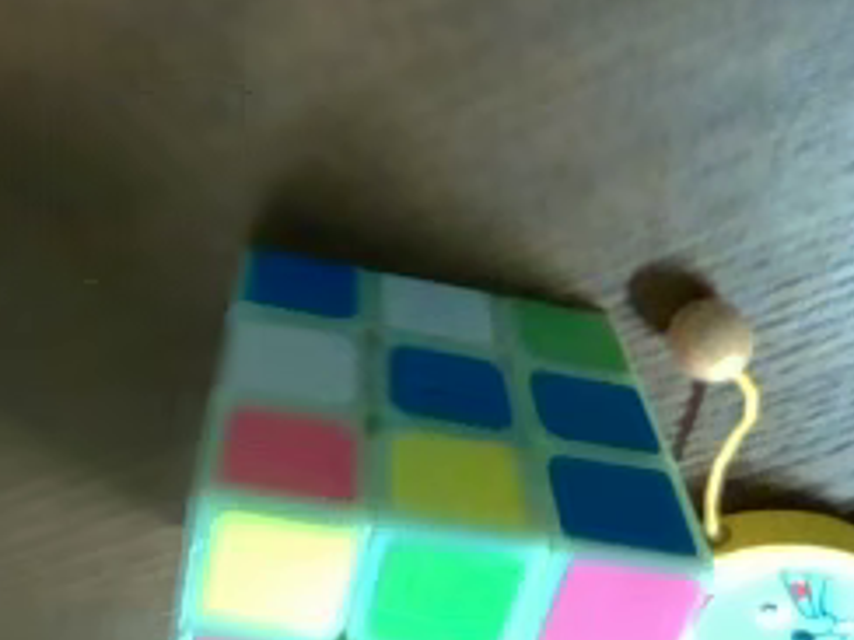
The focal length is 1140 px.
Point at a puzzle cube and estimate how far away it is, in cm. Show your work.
Pixel: (442, 568)
Edges: (191, 538), (679, 630)
Size in the image = sqrt((679 - 191)^2 + (630 - 538)^2) = 497 px
Physical size ≈ 5.4 cm
Depth = focal length * physical size / size in the image = 1140 * 5.4 / 497 = 12.4 cm
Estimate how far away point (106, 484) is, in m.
0.19
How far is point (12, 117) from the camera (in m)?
0.16
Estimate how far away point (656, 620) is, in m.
0.12
